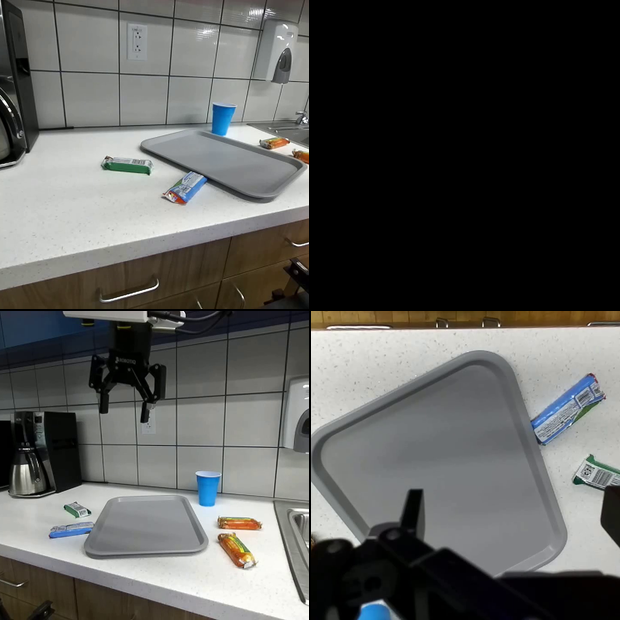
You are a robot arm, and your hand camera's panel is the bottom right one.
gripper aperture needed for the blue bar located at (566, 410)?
My estimate is 4.5 centimetres.
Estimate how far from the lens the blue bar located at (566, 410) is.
Somewhere near 48.4 centimetres.
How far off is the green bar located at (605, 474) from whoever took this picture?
It's roughly 55.5 centimetres from the lens.
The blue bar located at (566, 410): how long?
11.6 centimetres end to end.
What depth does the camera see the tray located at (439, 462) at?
I'd say 49.0 centimetres.
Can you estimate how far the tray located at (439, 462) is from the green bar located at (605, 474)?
I get 28.4 centimetres.
